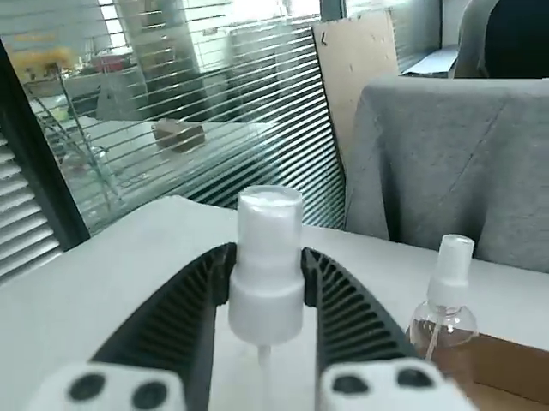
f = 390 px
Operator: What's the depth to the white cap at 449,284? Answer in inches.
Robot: Roughly 9.6 in.
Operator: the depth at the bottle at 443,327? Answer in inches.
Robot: The depth is 9.8 in.
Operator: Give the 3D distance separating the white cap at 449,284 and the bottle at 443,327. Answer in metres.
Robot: It's about 0.029 m.
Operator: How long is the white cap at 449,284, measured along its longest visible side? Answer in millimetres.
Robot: 45 mm.
